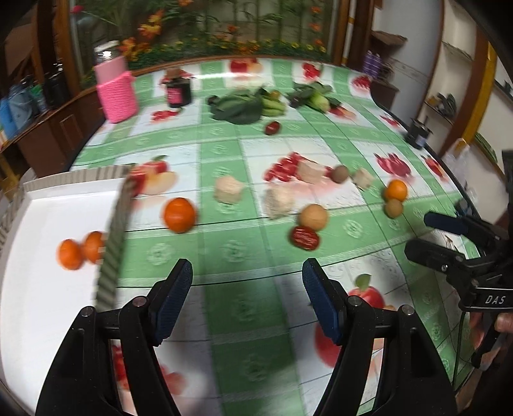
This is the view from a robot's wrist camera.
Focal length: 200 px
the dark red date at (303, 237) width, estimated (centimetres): 1.9
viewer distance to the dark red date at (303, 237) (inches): 6.5
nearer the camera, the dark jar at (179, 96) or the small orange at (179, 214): small orange
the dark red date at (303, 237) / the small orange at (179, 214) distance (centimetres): 10.9
